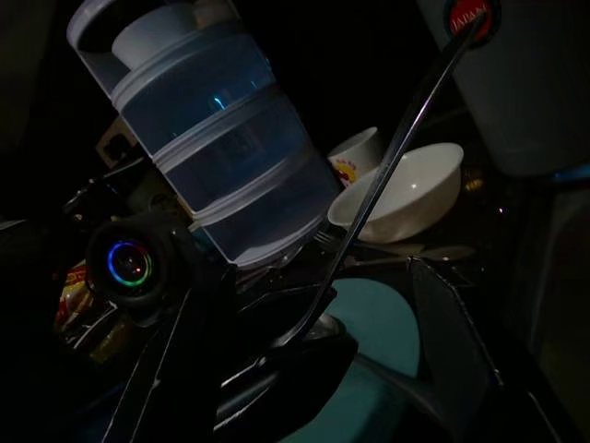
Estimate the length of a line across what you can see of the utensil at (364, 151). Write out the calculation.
Real span ~ 7.6 cm
Opposite edges: (336, 170), (381, 140)
Apparent span = sqrt((381 - 336)**2 + (170 - 140)**2) = 54 px
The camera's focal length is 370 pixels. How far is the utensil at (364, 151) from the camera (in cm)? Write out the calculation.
Depth = focal length * real span / apparent span = 370 * 7.6 / 54 = 52.1 cm
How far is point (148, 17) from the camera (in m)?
0.476
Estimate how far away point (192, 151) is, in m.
0.518
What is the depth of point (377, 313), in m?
0.280
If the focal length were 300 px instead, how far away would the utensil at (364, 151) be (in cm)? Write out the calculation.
Depth = focal length * real span / apparent span = 300 * 7.6 / 54 = 42.2 cm
